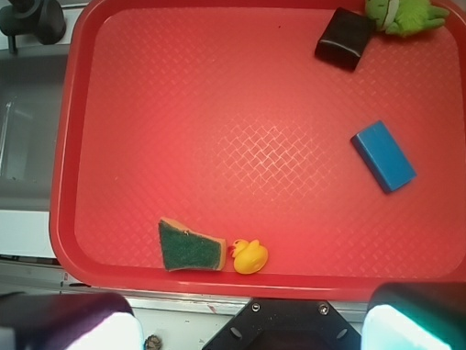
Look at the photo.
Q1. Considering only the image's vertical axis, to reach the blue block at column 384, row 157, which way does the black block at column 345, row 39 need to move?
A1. Down.

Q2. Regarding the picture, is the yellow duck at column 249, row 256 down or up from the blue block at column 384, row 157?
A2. Down.

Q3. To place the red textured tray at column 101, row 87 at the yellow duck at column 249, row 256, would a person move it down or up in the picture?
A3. Down.

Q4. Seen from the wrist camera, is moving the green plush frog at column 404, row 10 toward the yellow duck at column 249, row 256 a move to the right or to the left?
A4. Left.

